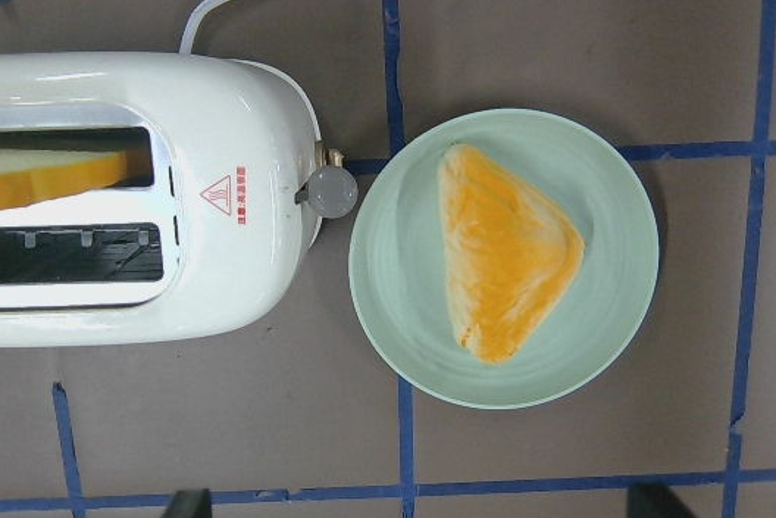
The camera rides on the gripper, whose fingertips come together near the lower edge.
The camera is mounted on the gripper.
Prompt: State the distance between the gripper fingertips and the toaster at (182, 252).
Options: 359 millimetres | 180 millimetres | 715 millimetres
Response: 180 millimetres

